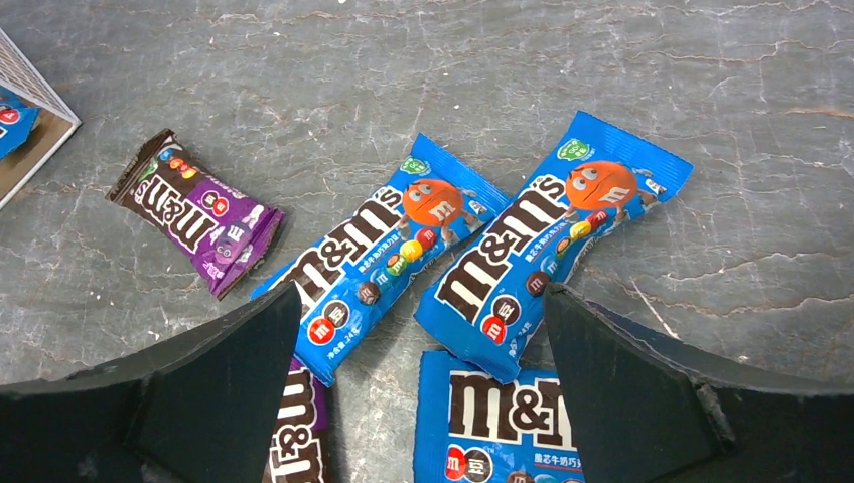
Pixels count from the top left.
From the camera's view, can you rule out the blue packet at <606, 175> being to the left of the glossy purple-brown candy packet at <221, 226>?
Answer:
Yes.
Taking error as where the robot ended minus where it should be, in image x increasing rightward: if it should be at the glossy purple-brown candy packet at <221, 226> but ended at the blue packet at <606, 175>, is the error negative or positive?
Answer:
Positive.
